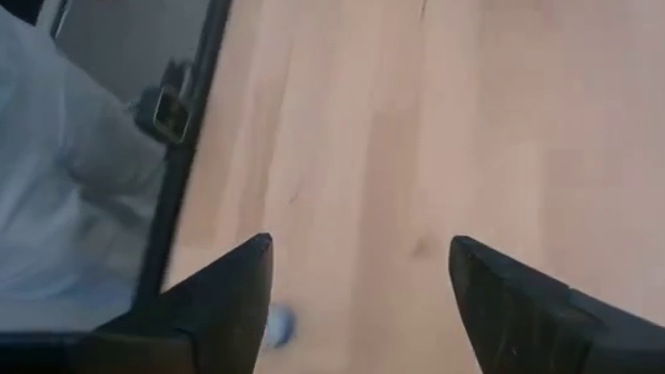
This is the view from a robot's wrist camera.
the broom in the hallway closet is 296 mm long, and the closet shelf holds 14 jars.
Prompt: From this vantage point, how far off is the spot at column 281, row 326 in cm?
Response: Around 32.7 cm

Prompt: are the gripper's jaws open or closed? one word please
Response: open

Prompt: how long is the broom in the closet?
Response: the broom is 296 mm long.

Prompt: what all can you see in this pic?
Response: there's a wooden surface, two dark gripper jaws, a small bluish-grey thing, a dark bar with a small dark boxy thing by it, and some pale greyish material on the left.

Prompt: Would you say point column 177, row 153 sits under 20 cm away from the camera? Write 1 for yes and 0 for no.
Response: 0

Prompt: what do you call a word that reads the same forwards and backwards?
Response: a palindrome

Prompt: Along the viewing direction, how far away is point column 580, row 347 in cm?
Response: Around 6.1 cm

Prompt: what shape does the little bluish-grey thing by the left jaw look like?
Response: the part that shows looks roundish.

